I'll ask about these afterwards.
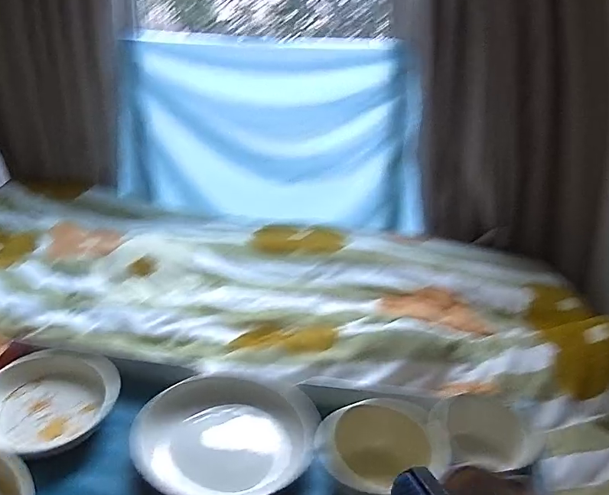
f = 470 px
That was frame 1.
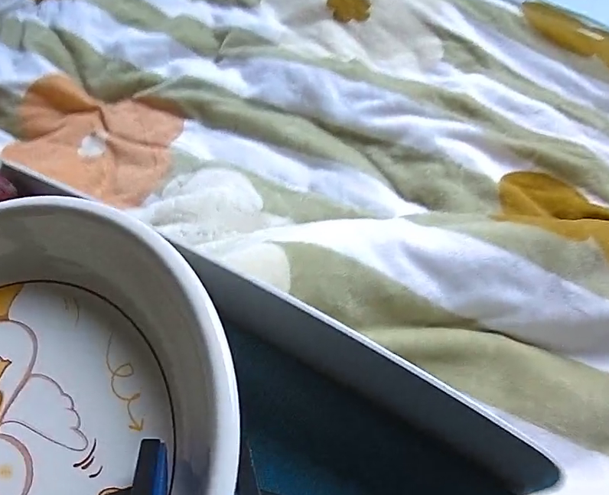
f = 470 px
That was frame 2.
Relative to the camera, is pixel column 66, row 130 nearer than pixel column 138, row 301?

No

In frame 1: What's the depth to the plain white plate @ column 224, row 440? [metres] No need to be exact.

Approximately 0.4 m

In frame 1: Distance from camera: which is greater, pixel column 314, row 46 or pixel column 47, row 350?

Pixel column 314, row 46

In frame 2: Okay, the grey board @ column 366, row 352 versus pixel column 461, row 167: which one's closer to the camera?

The grey board @ column 366, row 352

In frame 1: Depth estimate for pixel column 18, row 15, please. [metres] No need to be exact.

Approximately 1.4 m

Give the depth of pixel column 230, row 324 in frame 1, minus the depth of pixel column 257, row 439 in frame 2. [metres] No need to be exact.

0.8 m

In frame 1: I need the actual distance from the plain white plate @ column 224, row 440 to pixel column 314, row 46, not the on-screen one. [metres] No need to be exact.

Approximately 1.4 m

